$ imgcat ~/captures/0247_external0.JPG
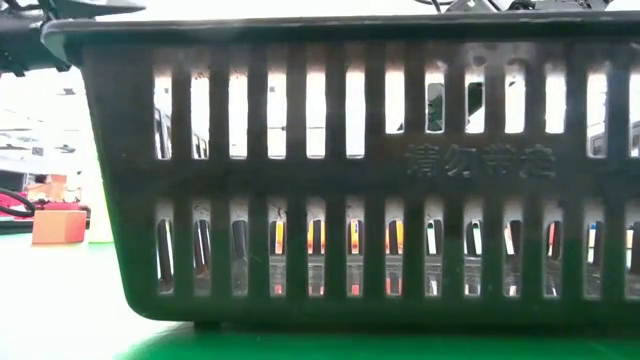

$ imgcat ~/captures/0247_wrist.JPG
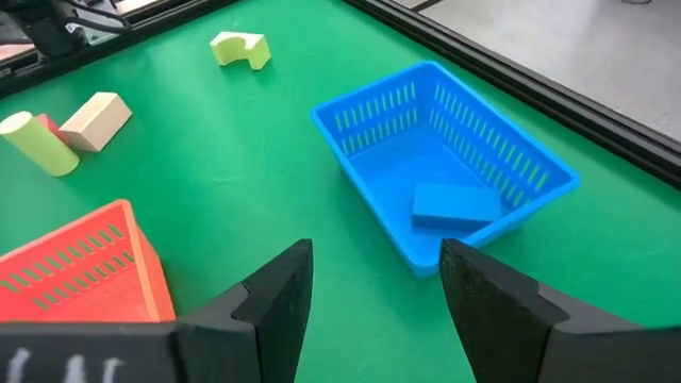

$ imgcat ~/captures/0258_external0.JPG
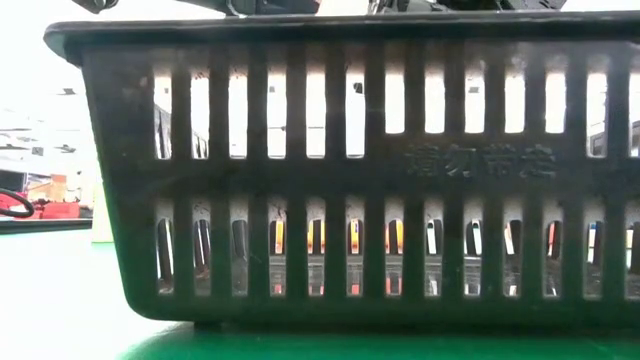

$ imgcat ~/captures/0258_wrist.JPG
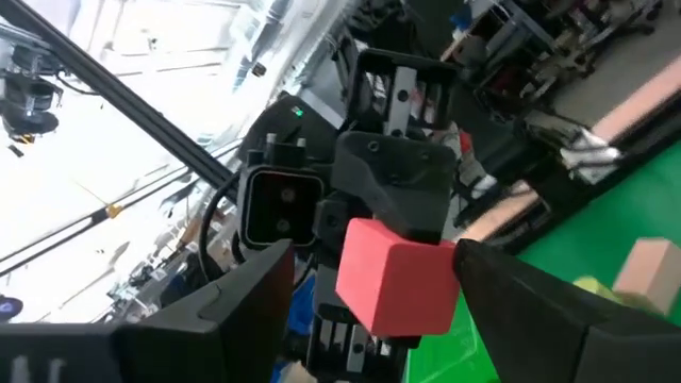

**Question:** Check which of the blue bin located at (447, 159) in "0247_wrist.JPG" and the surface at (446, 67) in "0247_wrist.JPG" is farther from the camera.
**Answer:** The surface at (446, 67) in "0247_wrist.JPG".

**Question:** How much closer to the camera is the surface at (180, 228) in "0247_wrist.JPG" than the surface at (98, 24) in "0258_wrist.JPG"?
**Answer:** 183.8 cm.

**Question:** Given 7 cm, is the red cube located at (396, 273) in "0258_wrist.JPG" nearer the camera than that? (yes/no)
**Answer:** No.

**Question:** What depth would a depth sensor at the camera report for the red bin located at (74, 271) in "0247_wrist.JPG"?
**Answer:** 23.7 cm.

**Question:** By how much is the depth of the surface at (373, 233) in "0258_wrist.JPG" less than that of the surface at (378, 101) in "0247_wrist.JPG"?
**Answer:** 16.4 cm.

